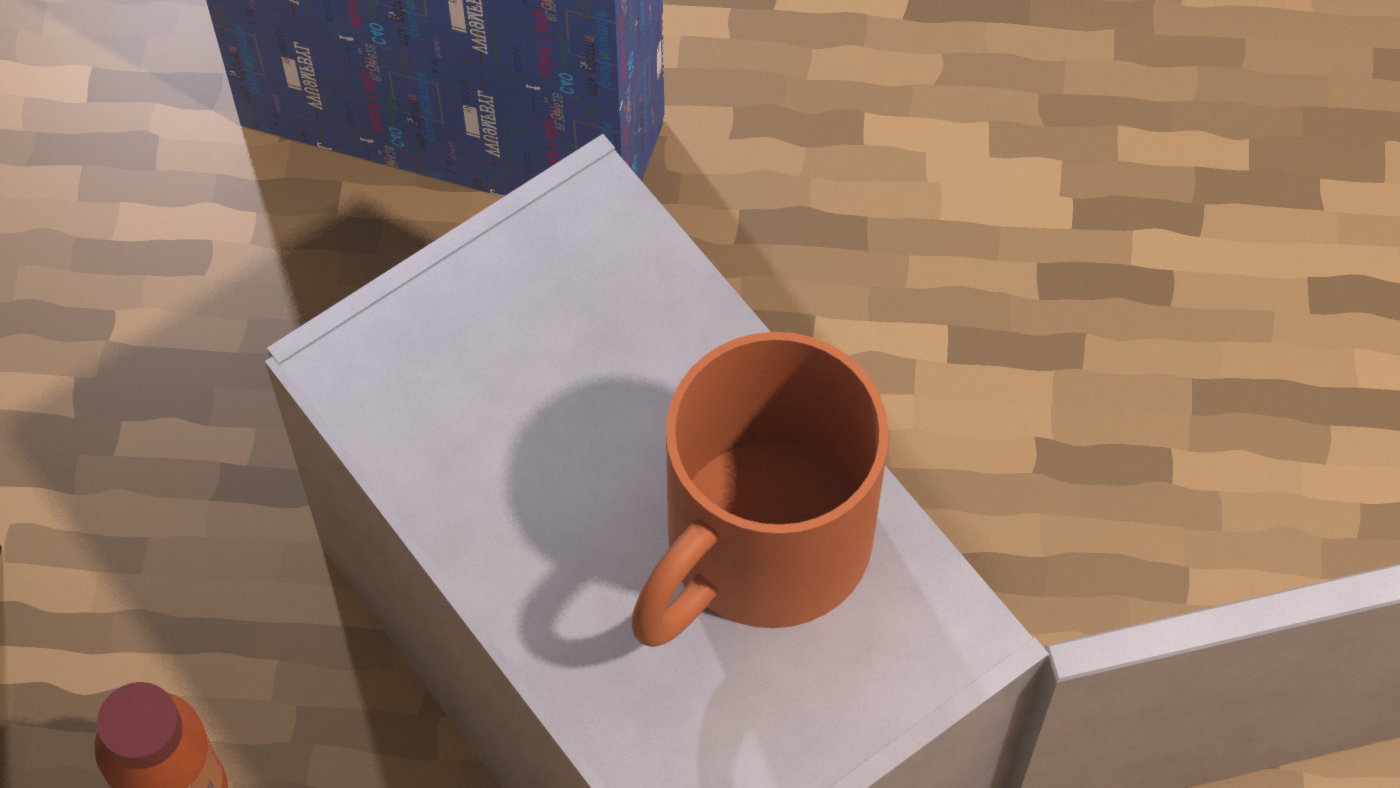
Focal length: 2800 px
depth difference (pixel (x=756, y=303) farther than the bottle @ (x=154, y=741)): 0.180m
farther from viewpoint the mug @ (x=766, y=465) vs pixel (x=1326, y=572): Pixel (x=1326, y=572)
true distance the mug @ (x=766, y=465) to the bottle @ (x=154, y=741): 0.256m
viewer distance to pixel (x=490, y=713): 1.043m
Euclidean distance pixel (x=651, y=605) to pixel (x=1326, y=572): 0.384m
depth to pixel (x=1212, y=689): 1.017m
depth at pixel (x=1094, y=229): 1.244m
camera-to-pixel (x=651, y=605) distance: 0.908m
